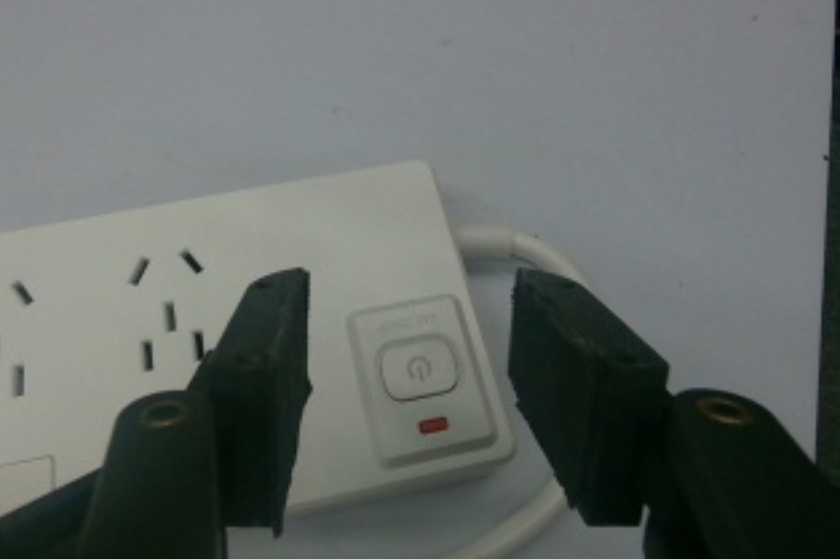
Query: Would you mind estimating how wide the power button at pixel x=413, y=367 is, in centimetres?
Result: 1.8 centimetres
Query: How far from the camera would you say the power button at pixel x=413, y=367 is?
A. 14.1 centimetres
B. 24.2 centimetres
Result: A
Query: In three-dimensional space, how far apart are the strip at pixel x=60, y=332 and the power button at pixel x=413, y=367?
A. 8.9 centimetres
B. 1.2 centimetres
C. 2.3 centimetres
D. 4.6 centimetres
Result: A
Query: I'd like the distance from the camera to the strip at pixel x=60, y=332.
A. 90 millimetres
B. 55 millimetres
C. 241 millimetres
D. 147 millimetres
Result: D
